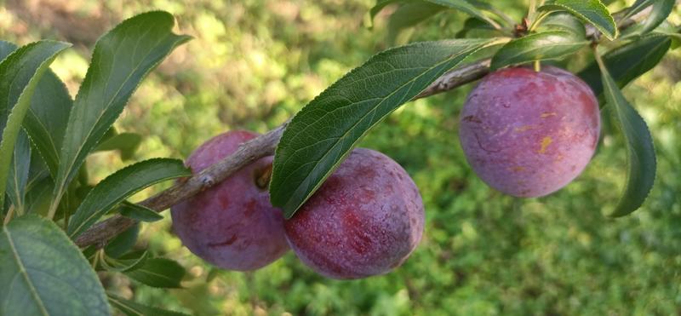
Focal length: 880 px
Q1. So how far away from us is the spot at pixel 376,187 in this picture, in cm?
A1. 27.9 cm.

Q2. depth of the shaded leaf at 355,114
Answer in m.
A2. 0.256 m.

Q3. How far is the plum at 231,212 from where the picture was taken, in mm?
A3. 295 mm.

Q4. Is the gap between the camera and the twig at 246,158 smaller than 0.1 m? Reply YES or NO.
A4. NO.

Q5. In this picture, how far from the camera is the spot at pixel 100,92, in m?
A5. 0.275 m.

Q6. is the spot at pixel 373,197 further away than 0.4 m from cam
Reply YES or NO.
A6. NO.

